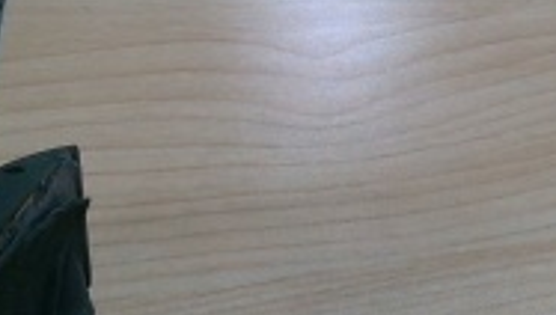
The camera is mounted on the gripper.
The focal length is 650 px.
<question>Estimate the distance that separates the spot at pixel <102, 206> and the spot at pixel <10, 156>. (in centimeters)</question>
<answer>~2.8 centimeters</answer>
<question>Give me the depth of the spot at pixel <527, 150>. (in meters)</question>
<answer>~0.164 meters</answer>
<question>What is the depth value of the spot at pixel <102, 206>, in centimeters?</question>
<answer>~14.4 centimeters</answer>
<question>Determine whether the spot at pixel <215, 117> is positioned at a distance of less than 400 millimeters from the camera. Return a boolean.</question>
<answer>true</answer>
